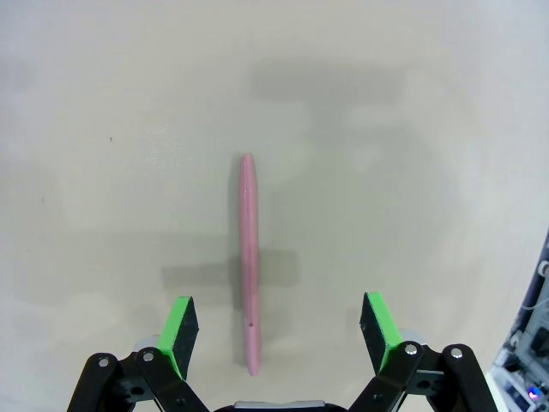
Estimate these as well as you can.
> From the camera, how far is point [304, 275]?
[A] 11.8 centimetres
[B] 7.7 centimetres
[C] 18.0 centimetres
C
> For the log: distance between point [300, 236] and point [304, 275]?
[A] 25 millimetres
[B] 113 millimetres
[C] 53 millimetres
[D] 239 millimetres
A
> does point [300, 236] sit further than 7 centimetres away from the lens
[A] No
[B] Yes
B
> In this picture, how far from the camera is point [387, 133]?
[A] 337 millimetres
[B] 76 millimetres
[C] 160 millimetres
C
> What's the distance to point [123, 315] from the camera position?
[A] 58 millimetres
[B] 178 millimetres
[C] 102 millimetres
B
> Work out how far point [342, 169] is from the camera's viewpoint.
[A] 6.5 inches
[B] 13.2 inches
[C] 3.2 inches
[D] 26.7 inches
A
